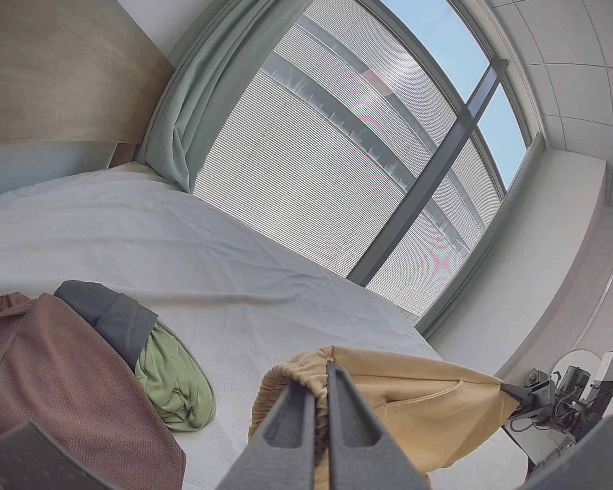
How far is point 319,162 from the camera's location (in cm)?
118.9

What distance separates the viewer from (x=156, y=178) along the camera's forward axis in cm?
79.7

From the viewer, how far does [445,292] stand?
67.82 inches

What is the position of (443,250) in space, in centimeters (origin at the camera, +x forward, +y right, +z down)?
(163.5, 120.2, 3.3)

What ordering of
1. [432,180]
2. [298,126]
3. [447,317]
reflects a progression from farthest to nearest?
[447,317] > [432,180] > [298,126]

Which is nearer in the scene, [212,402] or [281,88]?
[212,402]

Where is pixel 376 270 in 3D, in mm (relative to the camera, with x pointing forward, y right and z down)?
(1504, 520, 189)

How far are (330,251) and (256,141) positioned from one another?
84.8 cm

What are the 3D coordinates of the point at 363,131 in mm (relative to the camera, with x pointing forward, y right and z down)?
(1191, 349, -708)

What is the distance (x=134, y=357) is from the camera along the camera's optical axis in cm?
18.7

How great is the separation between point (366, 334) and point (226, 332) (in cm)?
57.4

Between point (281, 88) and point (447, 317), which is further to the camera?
point (447, 317)

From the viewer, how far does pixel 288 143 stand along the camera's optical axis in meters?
1.092

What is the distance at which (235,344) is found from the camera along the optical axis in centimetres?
36.2

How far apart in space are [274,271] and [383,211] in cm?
103.3

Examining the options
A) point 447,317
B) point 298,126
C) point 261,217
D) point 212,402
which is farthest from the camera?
point 447,317

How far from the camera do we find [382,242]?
4.909 feet

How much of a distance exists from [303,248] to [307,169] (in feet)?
1.650

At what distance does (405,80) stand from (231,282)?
1591 mm

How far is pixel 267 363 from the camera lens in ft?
1.206

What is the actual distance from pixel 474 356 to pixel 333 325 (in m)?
1.708

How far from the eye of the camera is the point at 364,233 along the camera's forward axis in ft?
4.939

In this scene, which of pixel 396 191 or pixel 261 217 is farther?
pixel 396 191
